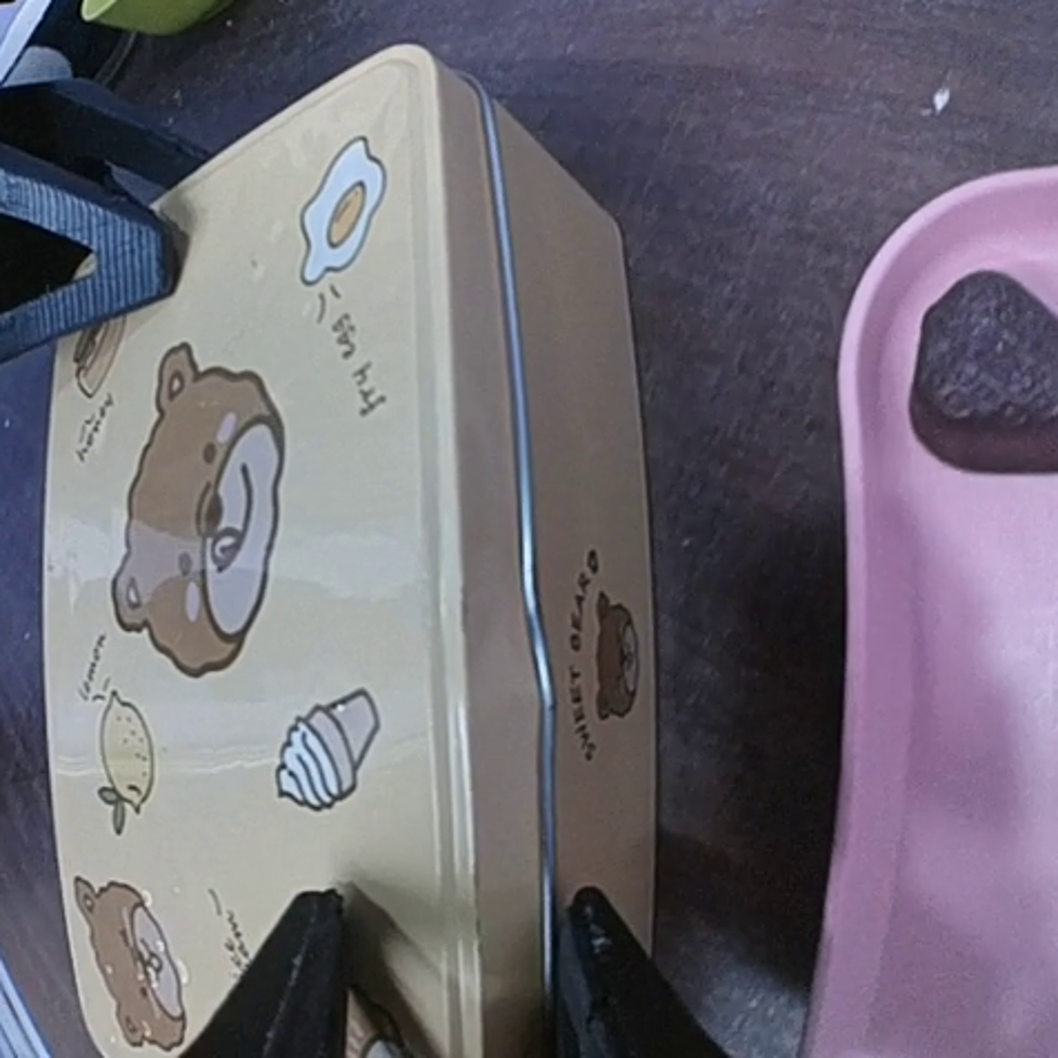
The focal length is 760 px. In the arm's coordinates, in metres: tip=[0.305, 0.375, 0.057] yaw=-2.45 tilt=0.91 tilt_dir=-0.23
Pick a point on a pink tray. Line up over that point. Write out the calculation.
Pink tray: pixel (983, 901)
Where the gripper would land: (450, 923)
Gap right in the image ≈ 0.067 m
Gap up in the image ≈ -0.006 m (measured parallel to the ground, though from here the point appears above the landing spot)
Image right, in the arm's axes = (cos(yaw), sin(yaw)) = (cos(-2.45), sin(-2.45)) = (-0.770, -0.638)
Image up, in the arm's axes = (-sin(yaw), cos(yaw)) = (0.638, -0.770)
Move = gap right × image right + gap up × image up = 0.067 × (-0.770, -0.638) + (-0.006) × (0.638, -0.770) = (-0.055, -0.038) m
New position = tip + move = (0.305, 0.375) + (-0.055, -0.038) = (0.250, 0.337) m
Length of the move = √((-0.055)² + (-0.038)²) = 0.067 m
Lined up to begin with (within 0.02 m)? 0.067 ≥ 0.02, so no
